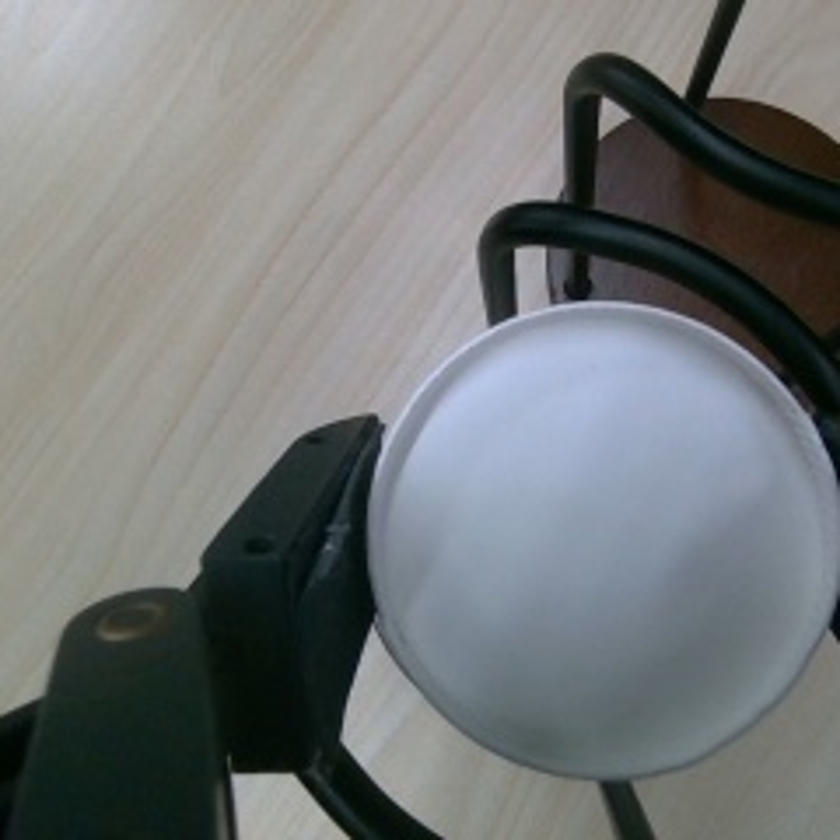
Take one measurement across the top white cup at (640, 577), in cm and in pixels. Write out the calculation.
True size ≈ 5.1 cm
Opposite edges: (435, 372), (769, 706)
Size in pixels = √((769 − 435)² + (706 − 372)²) = 472 px
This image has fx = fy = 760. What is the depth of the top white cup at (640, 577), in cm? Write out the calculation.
Depth = focal length × true size ÷ size in pixels = 760 × 5.1 ÷ 472 = 8.2 cm
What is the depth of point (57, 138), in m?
0.251
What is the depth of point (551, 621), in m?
0.082
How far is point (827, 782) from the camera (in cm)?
21.5
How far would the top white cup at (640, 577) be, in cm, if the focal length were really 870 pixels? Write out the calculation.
Depth = focal length × true size ÷ size in pixels = 870 × 5.1 ÷ 472 = 9.4 cm
